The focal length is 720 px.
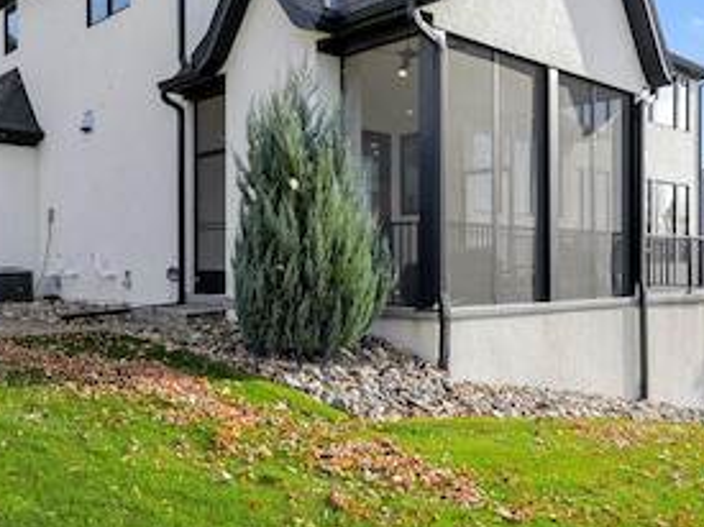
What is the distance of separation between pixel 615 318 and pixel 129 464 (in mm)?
10091

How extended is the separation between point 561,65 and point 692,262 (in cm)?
635

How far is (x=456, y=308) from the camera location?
991 cm

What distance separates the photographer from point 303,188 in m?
8.71

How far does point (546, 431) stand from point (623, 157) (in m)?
7.61

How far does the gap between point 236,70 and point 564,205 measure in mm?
6334

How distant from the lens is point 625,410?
11.2m

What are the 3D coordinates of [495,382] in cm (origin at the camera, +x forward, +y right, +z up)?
(1040, 190, -165)

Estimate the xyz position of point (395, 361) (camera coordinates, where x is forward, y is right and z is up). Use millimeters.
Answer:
(9317, 486, -1250)

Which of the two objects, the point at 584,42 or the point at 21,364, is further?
the point at 584,42

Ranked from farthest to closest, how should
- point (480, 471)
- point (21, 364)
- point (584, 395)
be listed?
point (584, 395) > point (21, 364) > point (480, 471)

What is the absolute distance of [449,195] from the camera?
34.1ft

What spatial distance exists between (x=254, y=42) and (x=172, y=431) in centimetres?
674

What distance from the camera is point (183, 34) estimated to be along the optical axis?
12278 mm

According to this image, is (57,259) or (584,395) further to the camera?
(57,259)

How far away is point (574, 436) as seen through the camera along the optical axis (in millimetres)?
8086

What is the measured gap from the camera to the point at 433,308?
959cm

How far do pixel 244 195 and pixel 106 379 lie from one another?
2.96 m

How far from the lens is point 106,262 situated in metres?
14.2

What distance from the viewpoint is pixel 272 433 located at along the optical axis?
6220 mm

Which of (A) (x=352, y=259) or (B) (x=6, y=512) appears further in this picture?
(A) (x=352, y=259)

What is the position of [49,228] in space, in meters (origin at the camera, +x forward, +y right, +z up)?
(15.61, -6.91, 0.78)

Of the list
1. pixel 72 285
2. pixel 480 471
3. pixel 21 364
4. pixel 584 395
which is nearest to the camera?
pixel 480 471
